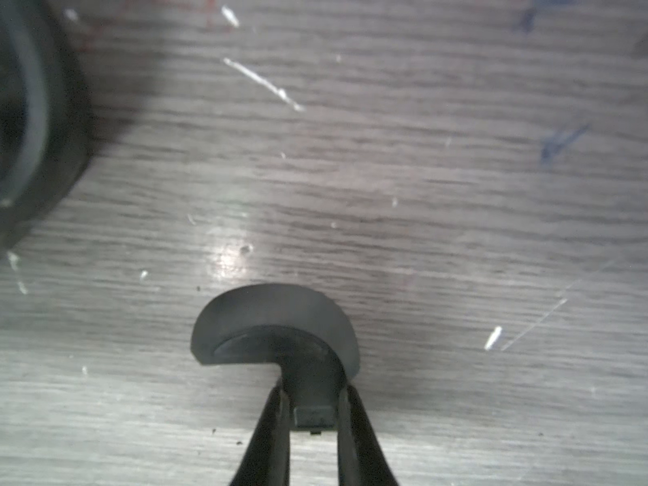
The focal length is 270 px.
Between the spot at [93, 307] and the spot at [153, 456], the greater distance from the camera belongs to the spot at [153, 456].
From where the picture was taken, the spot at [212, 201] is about 7.4 cm away.
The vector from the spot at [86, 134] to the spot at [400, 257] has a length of 8.6 cm.
